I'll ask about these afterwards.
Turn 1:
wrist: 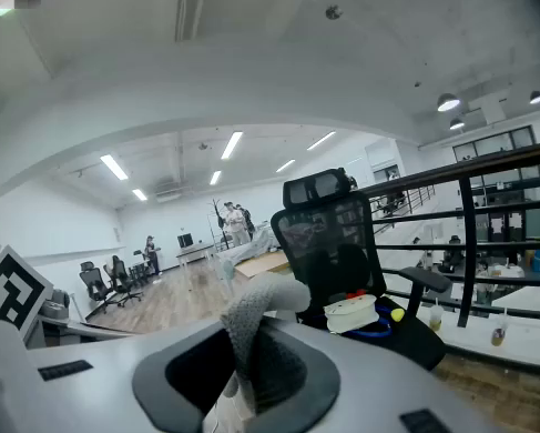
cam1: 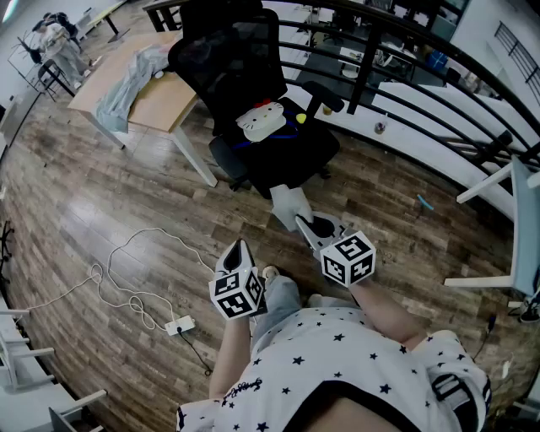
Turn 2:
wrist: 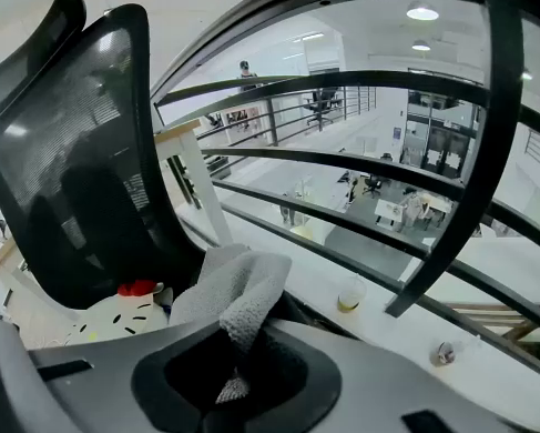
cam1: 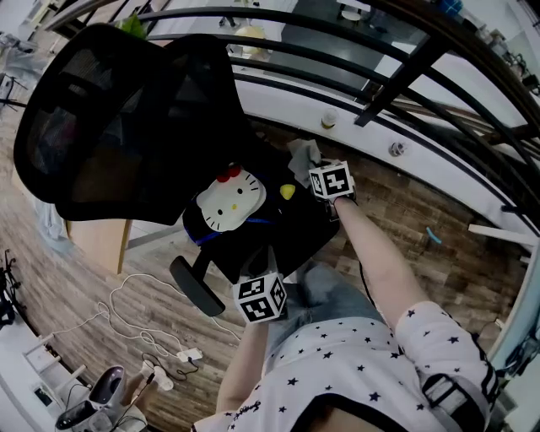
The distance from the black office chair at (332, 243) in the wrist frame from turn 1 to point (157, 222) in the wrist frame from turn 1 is 17.0 ft.
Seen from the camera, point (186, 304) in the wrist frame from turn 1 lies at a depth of 7.3 ft.
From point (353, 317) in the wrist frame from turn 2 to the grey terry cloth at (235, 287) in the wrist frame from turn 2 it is 2.1 ft.
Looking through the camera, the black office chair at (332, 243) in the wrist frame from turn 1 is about 2.7 ft away.
